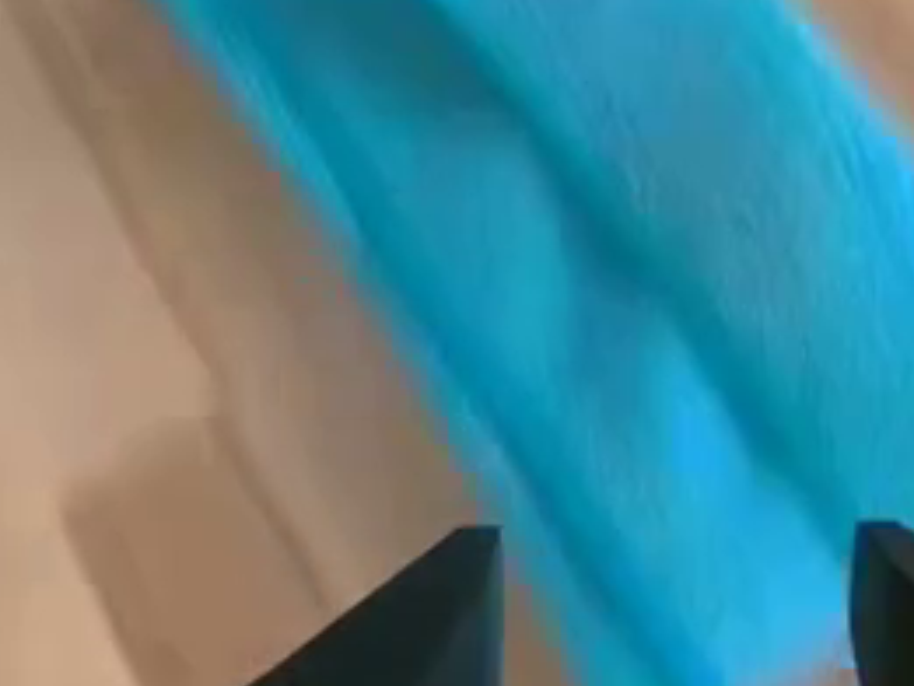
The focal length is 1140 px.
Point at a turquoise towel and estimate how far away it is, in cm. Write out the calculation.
Pixel: (744, 351)
Endpoints: (378, 296), (810, 29)
Apparent size = sqrt((810 - 378)^2 + (296 - 29)^2) = 508 px
Actual size: about 9.2 cm
Depth = focal length * actual size / apparent size = 1140 * 9.2 / 508 = 20.6 cm
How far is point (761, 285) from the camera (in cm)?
19.2
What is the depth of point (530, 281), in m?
0.203
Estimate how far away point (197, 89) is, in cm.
23.1
